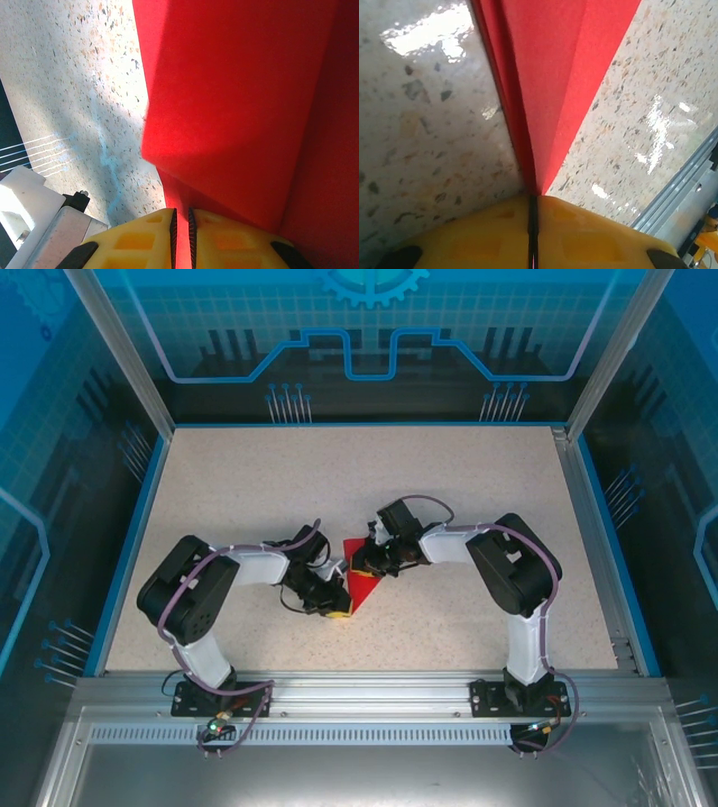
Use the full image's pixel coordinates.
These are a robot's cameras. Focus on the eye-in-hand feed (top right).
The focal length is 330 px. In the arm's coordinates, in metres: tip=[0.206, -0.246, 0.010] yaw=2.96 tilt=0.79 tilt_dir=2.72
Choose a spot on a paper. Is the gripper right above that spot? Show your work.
Paper: at (553, 17)
Where the gripper would land: (526, 206)
Offset right in the image: about 0.010 m
Offset up in the image: about 0.055 m
Image right, in the arm's axes = (cos(yaw), sin(yaw)) = (cos(2.96), sin(2.96)) = (-0.984, 0.181)
Image up, in the arm's axes = (-sin(yaw), cos(yaw)) = (-0.181, -0.984)
Move = offset right * image right + offset up * image up = 0.010 * (-0.984, 0.181) + 0.055 * (-0.181, -0.984) = (-0.020, -0.052) m
New position = tip + move = (0.206, -0.246) + (-0.020, -0.052) = (0.186, -0.298) m
Length of the move = sqrt((-0.020)^2 + (-0.052)^2) = 0.056 m
Lined up (within 0.02 m)? 0.056 >= 0.02, so no
